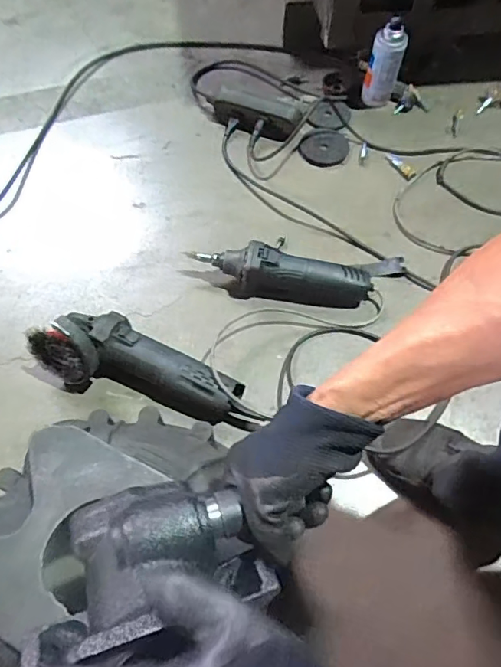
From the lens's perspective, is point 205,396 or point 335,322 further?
point 335,322

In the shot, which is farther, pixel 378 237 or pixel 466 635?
pixel 378 237

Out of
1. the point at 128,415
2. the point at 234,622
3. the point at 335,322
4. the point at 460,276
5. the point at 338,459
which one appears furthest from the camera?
the point at 335,322

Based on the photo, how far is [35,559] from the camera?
44.9 cm

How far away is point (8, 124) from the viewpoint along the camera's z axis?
1009 mm

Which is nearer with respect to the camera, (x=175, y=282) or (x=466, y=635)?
(x=466, y=635)

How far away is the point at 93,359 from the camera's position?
67.6cm

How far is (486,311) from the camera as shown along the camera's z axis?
1.008ft

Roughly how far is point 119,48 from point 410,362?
1098 millimetres

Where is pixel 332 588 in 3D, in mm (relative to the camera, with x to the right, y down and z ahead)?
(98, 307, 610)

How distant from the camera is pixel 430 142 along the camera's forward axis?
978mm

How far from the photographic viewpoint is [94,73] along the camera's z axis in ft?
3.59

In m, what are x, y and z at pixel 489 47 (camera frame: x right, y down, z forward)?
(0.494, -0.592, 1.052)

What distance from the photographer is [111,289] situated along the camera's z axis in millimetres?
811

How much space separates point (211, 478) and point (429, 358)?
28.2 cm

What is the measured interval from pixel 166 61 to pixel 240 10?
30.5cm

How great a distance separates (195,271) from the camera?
2.704ft

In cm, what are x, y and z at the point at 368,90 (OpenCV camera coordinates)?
(23.8, -49.1, 102.7)

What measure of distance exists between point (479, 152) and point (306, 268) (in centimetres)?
47.5

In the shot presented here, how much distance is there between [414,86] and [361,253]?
42.0cm

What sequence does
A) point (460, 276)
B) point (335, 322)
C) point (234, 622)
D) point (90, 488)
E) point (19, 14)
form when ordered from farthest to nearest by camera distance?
1. point (19, 14)
2. point (335, 322)
3. point (90, 488)
4. point (460, 276)
5. point (234, 622)

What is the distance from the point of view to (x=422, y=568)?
0.61 m

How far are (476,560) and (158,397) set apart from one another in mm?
462
